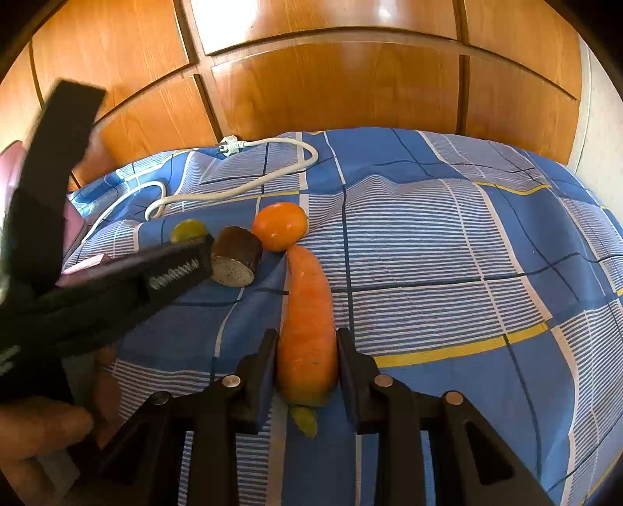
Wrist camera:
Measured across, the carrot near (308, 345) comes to 2.7 centimetres.
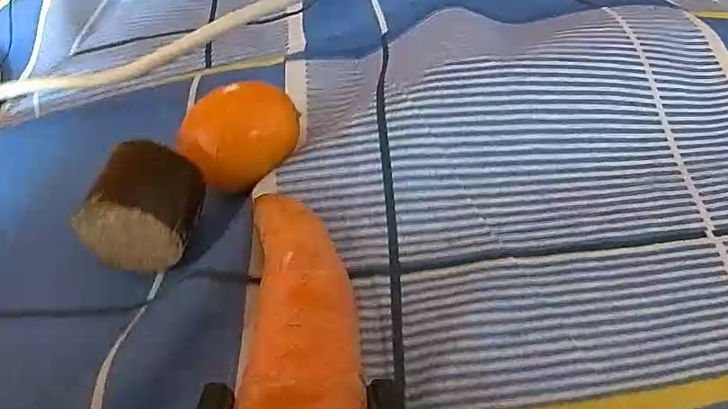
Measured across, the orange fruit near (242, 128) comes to 3.5 centimetres.
